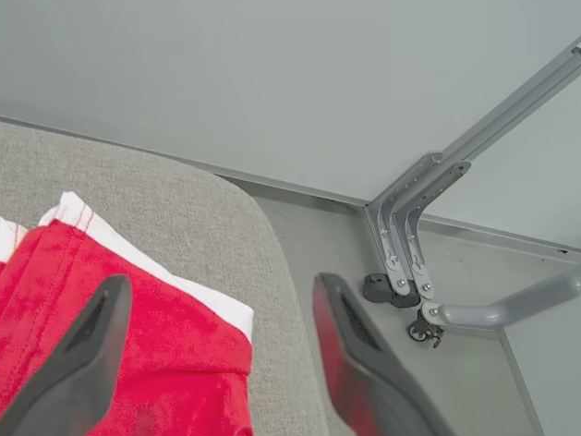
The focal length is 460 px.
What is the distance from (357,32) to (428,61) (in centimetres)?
15.1

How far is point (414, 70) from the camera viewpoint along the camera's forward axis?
2.544 feet

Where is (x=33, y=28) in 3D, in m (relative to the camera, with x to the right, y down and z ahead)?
(-0.315, -0.236, 0.512)

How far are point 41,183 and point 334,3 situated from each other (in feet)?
1.622

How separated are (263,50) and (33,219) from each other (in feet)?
1.608

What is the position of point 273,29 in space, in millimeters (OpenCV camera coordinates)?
(-23, -261, 628)

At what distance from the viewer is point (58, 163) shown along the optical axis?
0.281m

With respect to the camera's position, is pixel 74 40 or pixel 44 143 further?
pixel 74 40

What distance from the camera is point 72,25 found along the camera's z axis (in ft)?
1.721

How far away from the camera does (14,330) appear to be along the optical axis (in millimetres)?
178

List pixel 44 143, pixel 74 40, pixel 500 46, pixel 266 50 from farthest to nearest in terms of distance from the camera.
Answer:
1. pixel 500 46
2. pixel 266 50
3. pixel 74 40
4. pixel 44 143

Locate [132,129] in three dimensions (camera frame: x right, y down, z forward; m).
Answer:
(-0.259, -0.146, 0.719)

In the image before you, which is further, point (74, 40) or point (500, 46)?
point (500, 46)

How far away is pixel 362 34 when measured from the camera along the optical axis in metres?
0.680

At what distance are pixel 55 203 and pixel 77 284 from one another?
74 millimetres

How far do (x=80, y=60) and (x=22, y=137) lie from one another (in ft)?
1.163

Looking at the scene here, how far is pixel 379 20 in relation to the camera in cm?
66.8

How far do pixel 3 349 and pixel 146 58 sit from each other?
0.521 meters

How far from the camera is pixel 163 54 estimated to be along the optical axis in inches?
23.95

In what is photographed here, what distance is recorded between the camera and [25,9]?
0.488m

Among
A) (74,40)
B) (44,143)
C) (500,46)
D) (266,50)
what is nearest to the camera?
(44,143)

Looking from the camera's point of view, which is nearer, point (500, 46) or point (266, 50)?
point (266, 50)

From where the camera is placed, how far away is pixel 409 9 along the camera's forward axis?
666 mm
